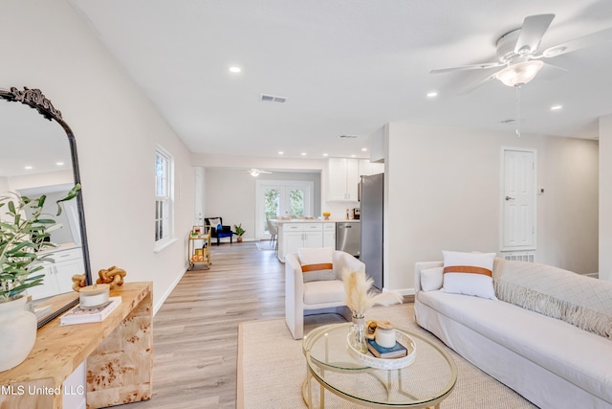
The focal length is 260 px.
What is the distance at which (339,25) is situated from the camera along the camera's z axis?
167cm

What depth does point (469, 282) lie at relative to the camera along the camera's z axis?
2.45 metres

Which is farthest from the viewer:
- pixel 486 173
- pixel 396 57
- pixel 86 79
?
pixel 486 173

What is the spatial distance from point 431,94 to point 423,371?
2.57 m

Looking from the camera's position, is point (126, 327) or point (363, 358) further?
point (126, 327)

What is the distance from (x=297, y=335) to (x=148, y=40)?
8.87 ft

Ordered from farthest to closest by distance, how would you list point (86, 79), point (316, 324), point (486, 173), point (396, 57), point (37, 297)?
point (486, 173) → point (316, 324) → point (396, 57) → point (86, 79) → point (37, 297)

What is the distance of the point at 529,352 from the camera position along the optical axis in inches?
64.8

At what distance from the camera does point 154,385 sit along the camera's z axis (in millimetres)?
1878

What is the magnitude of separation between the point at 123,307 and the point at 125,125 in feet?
5.35

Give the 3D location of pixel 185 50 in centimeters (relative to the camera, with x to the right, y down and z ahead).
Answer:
(-90, -116, 195)

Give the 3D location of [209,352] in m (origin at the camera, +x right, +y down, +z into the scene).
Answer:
(-0.85, 1.30, 2.28)

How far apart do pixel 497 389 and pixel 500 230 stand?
9.89 ft

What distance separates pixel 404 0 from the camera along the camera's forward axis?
146 cm

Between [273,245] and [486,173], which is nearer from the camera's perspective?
[486,173]

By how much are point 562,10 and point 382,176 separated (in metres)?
2.51

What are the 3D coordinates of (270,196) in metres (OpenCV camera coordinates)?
(-1.25, -0.27, 9.01)

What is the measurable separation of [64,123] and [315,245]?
4.66m

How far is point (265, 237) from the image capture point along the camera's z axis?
8.93 meters

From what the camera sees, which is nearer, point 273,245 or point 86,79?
point 86,79

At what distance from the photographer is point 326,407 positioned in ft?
5.38

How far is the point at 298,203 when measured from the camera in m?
9.21

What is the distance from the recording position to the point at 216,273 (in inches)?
191
